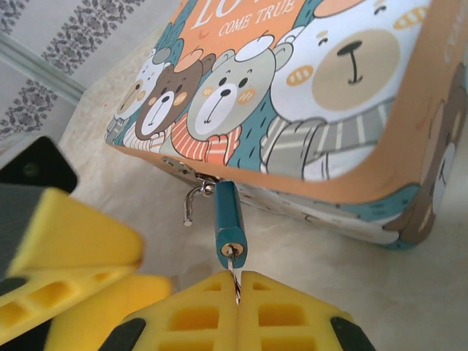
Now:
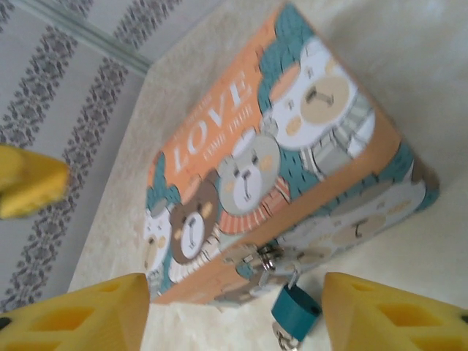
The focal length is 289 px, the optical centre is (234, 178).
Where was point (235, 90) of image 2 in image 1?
out of view
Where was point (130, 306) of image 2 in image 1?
on the gripper
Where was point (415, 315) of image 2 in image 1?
on the gripper
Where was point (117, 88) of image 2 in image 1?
[43, 113]
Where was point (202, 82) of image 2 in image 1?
hidden
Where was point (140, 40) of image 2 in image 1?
[74, 63]
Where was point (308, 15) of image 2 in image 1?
out of view
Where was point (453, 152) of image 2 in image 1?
out of view
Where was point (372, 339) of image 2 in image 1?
on the gripper
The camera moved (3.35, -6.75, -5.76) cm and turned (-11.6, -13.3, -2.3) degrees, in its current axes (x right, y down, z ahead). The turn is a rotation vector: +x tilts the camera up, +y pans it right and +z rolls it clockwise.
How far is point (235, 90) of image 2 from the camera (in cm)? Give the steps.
In image 1: out of view, so can't triangulate
Estimated depth ≈ 18.1 cm
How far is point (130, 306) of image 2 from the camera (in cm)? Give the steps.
In image 1: it moves with the camera, so can't triangulate
Estimated depth ≈ 7.8 cm
